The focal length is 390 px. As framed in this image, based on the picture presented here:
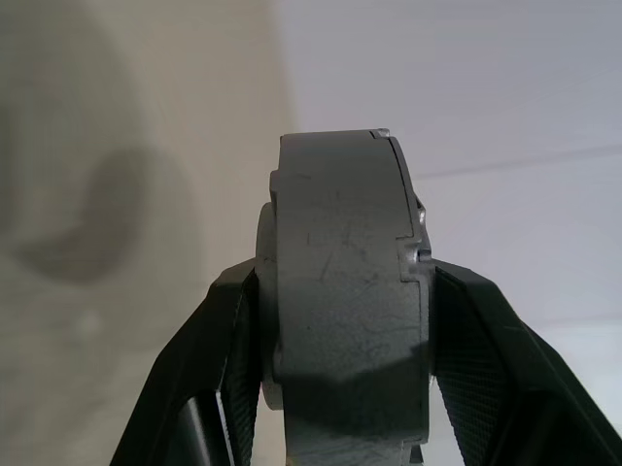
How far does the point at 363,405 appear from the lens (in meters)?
0.07

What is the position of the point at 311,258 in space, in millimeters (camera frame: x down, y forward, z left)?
(5, 77, 0)

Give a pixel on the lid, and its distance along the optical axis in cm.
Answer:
[345,290], 7.6 cm

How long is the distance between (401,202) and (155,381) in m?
0.06

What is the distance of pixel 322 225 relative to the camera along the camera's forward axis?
0.263ft

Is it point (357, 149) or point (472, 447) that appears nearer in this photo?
point (472, 447)

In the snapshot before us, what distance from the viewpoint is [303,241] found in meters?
0.08

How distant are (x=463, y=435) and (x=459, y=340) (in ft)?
0.07

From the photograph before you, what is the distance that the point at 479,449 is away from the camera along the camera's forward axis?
0.229ft

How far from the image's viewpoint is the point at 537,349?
64 mm

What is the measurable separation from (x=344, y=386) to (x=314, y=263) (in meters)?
0.03

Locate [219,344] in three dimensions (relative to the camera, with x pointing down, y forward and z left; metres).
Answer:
(0.019, 0.066, 0.016)

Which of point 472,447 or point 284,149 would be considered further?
point 284,149

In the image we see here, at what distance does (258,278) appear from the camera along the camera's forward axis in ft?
0.28

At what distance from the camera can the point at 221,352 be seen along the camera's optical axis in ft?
0.21

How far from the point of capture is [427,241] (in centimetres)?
8.4
